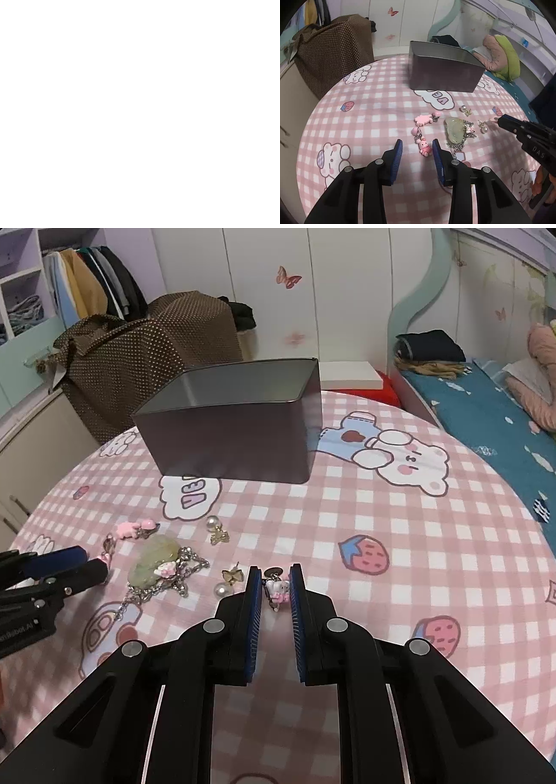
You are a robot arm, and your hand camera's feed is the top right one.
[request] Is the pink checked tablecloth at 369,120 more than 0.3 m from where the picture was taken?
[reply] No
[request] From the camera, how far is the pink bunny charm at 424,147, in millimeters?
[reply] 131
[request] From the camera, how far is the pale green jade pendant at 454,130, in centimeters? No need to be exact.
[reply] 14
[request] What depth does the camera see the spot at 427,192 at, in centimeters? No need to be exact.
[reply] 10
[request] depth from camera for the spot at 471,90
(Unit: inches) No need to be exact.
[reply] 8
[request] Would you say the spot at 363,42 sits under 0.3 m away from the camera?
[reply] No
